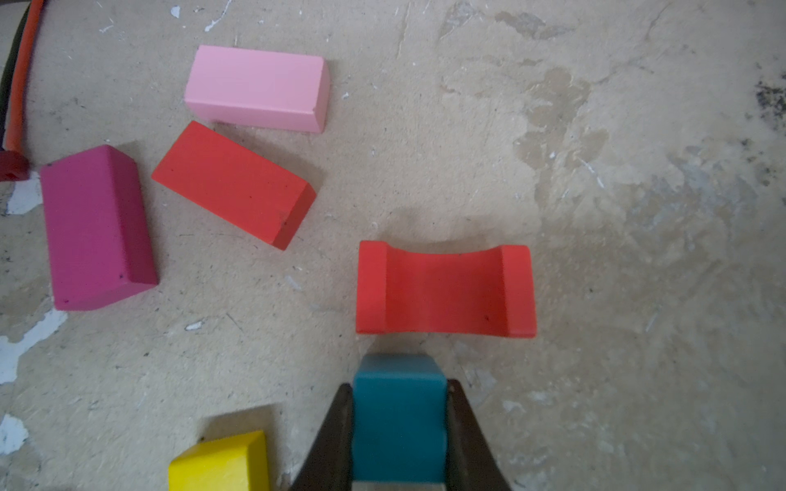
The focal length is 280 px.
Panning a tight window horizontally from the pink bar located at (257, 87) toward the magenta bar located at (97, 225): is that a pan to the right or left? Answer: Left.
To stop the blue cube located at (399, 418) from being pushed sideways into the red bar located at (231, 182), which side of the blue cube located at (399, 418) should a stopper go on, right or left, as the camera sees it? Answer: Left.
To widen the gap between the magenta bar located at (97, 225) and the yellow bar located at (221, 461) by nudging only the yellow bar located at (221, 461), which side of the yellow bar located at (221, 461) do you touch, left or right, in the camera's view? Answer: Left.
Exchanging the blue cube located at (399, 418) with the pink bar located at (257, 87), does the blue cube located at (399, 418) travel toward the image's right or left side? Answer: Left.
The red bar located at (231, 182) lands on which side, right or left, if the image is flipped side-to-side? Answer: Right.
If the robot collected items in top-down order as shown in the photo, which of the yellow bar located at (221, 461) or the red bar located at (231, 182) would be collected earlier? Answer: The red bar.
